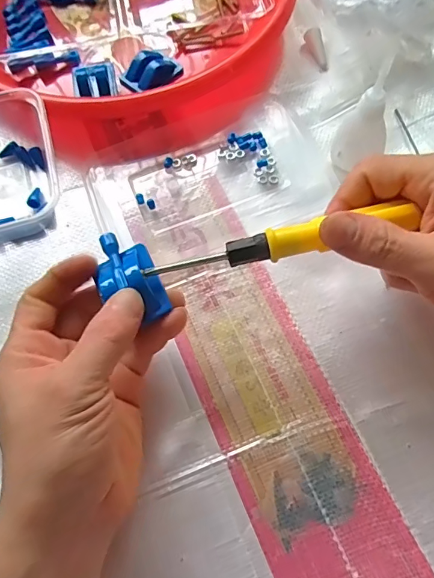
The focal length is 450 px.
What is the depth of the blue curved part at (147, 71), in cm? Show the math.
Opposite edges: (122, 75), (182, 74)
Real span ≈ 4.9 cm
Apparent span = √((182 − 122)² + (75 − 74)²) = 60 px
Distance = focal length × real span ÷ apparent span = 450 × 4.9 ÷ 60 = 36.8 cm
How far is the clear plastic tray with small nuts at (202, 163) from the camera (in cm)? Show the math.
Opposite edges: (83, 181), (328, 181)
Real span ≈ 18.1 cm
Apparent span = 328 − 83 = 245 px
Distance = focal length × real span ÷ apparent span = 450 × 18.1 ÷ 245 = 33.2 cm
